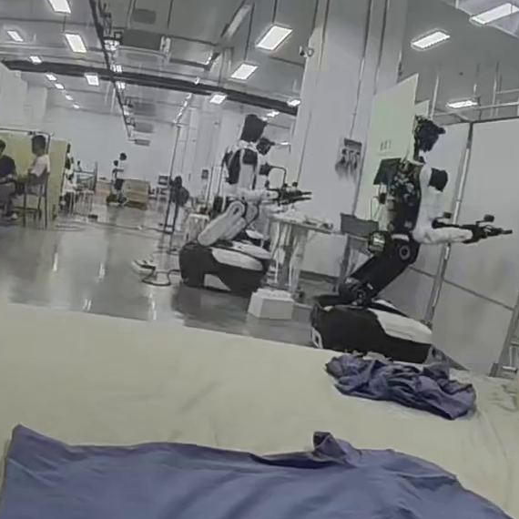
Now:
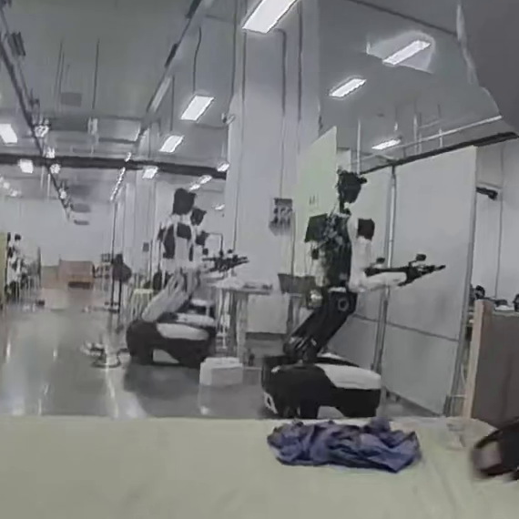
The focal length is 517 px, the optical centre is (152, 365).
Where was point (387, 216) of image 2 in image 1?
[458, 173]
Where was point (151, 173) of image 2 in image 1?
[219, 99]
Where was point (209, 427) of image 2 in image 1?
[268, 347]
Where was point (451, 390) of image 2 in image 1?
[499, 358]
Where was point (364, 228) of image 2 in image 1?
[436, 178]
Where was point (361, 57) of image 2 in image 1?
[449, 11]
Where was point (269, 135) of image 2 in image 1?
[346, 75]
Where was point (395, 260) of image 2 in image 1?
[462, 218]
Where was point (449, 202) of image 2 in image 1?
out of view
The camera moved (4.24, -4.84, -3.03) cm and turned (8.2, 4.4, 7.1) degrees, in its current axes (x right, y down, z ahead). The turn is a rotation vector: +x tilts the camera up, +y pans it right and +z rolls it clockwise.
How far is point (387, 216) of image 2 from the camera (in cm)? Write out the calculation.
In image 1: (458, 173)
Lens distortion: too large to triangulate
Depth by eye ≈ 366.6 cm
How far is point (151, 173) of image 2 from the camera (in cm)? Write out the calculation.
In image 1: (219, 99)
Lens distortion: too large to triangulate
Depth by eye ≈ 791.4 cm
